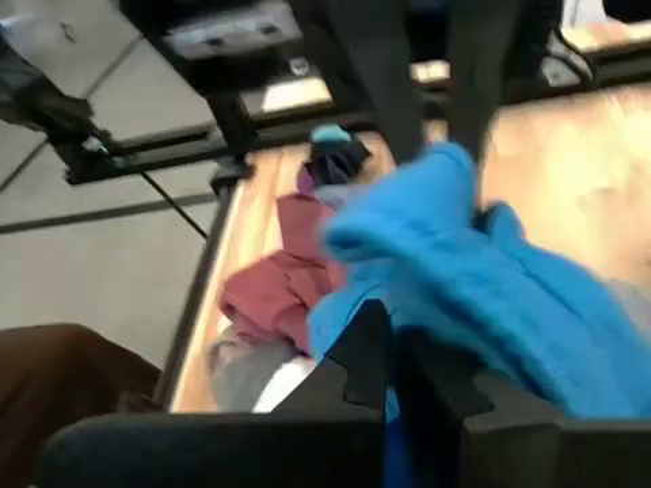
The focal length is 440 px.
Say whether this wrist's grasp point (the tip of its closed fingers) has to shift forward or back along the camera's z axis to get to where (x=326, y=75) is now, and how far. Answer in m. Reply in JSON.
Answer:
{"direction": "forward", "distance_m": 0.033}

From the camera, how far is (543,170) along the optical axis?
0.447 m

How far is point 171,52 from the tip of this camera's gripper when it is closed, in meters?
0.117

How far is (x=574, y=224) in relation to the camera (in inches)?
15.31

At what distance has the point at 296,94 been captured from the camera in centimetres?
68.3

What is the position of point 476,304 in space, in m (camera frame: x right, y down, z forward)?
(0.029, 0.012, 0.082)

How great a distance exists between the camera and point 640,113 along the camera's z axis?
46.9 cm

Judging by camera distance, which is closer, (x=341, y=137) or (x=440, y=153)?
(x=440, y=153)

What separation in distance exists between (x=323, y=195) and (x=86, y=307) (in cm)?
145.4

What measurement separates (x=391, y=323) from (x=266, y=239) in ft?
1.311

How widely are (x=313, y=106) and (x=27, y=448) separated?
2.050ft

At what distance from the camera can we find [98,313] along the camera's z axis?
156.1 centimetres

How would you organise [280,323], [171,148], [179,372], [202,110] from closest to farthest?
[280,323] → [179,372] → [171,148] → [202,110]

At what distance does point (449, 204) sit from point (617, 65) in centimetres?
57.6

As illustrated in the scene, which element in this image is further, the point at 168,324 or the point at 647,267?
the point at 168,324

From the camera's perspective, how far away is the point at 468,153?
0.105 meters

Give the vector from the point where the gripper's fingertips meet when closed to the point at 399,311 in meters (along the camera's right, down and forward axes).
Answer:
(0.000, -0.005, -0.013)

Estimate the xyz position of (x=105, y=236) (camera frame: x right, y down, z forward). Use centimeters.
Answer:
(-91.6, -3.1, 187.2)

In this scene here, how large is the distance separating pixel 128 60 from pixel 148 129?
4.237 feet

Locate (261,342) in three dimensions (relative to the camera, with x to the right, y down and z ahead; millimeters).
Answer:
(-48, 74, 333)

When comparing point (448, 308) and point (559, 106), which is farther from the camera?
point (559, 106)

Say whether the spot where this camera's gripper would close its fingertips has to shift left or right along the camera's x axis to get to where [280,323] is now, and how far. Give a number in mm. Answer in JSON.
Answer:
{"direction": "left", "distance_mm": 49}

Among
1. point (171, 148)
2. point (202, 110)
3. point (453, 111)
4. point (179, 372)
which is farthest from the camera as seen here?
point (202, 110)

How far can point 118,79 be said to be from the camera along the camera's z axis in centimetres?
313.4

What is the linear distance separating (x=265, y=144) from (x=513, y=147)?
319mm

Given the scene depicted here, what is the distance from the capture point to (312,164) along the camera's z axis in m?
0.495

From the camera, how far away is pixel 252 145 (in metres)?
0.607
